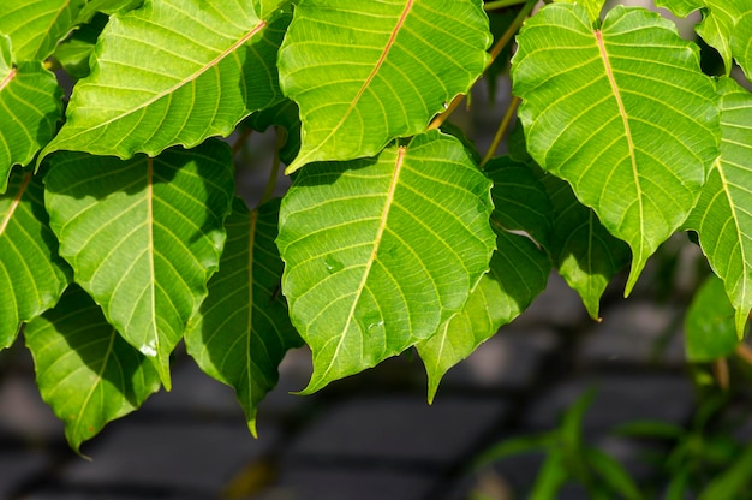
farther from camera (the leaf stem at (274, 166) vs the green leaf at (383, 251)): leaf stem
relative depth point (101, 394) wrt point (393, 121) (cm): 12.4
point (393, 160) depth estimate (cm): 58.4
camera range to point (65, 188) (cm): 61.3
